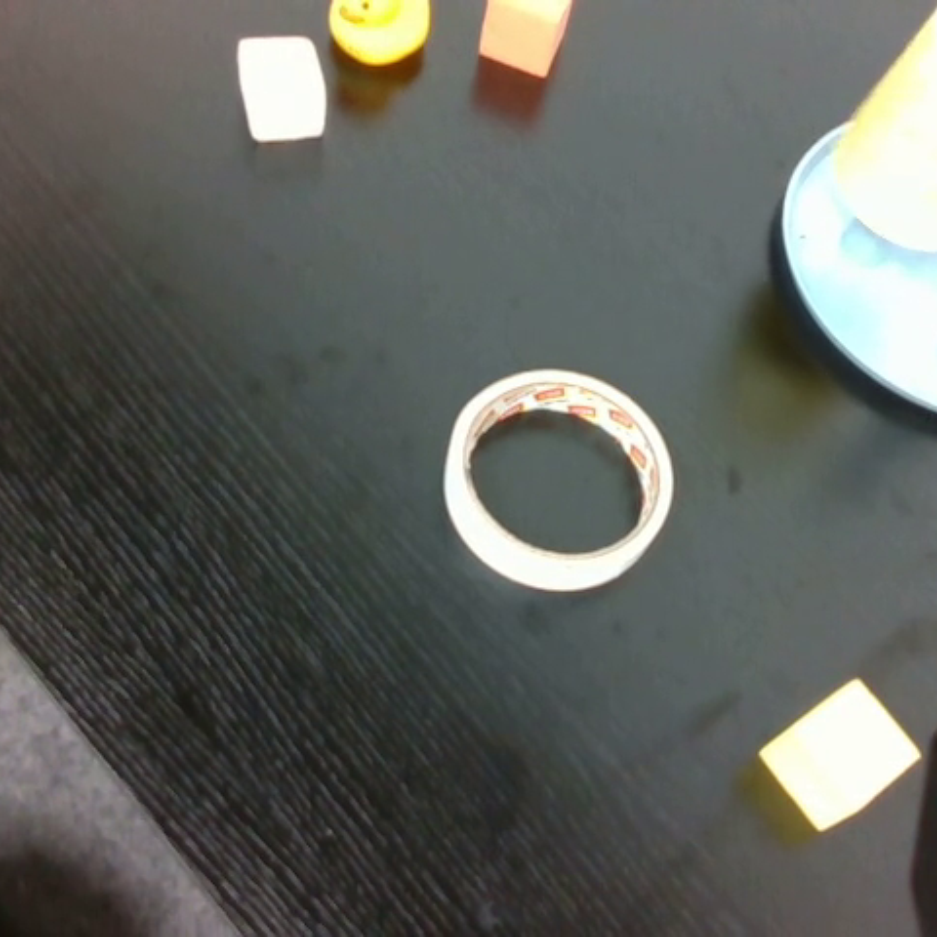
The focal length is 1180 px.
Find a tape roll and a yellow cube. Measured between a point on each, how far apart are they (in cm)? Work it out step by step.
Tape roll: at (559, 479), depth ~ 49.6 cm
Yellow cube: at (838, 754), depth ~ 42.3 cm
Gap across the image ~ 13.9 cm
Depth gap = 49.6 - 42.3 = 7.3 cm
Total distance = sqrt(gap across the image**2 + depth gap**2) = sqrt(13.9**2 + 7.3**2) = 15.7 cm
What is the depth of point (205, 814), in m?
0.402
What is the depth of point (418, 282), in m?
0.525
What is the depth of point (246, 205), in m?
0.523
